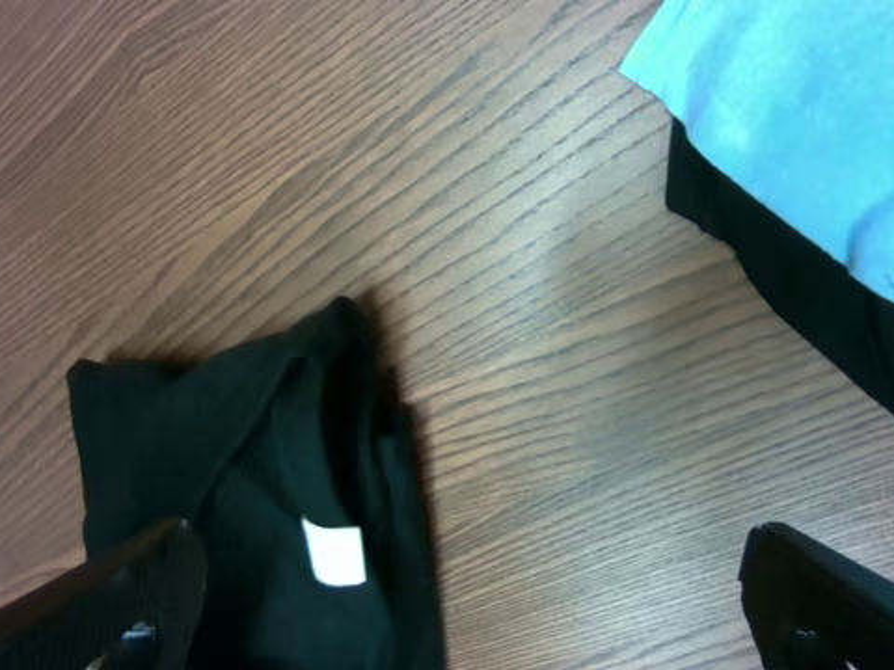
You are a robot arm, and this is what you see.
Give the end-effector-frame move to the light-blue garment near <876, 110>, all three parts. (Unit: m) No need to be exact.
right: 0.13 / up: 0.06 / forward: 0.14

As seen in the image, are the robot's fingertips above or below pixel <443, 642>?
Above

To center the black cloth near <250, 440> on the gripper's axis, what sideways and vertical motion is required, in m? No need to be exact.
left: 0.11 / down: 0.10

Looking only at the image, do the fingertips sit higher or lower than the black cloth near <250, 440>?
Lower

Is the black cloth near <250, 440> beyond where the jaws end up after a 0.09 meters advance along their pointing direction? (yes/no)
Yes

